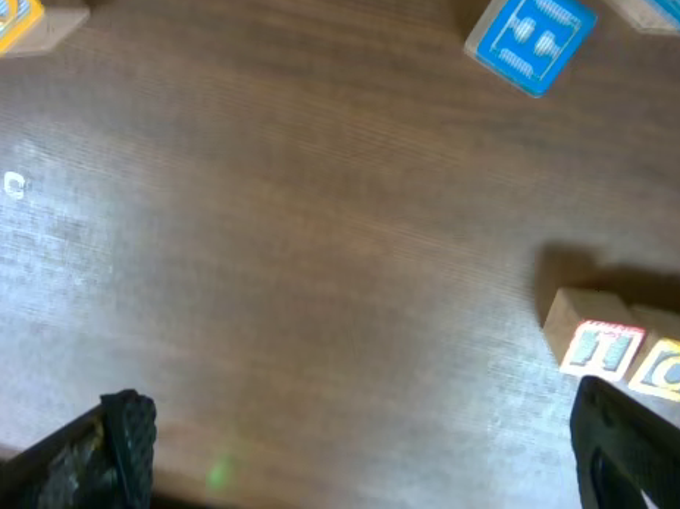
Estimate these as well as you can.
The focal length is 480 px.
Query: Hit the block seen at (21, 15) from its right side, as seen in the image: would it move toward the picture's middle?
Result: no
Query: Laying a cloth over one half of the frame, right or left, which half leaves the block seen at (21, 15) covered?
Result: left
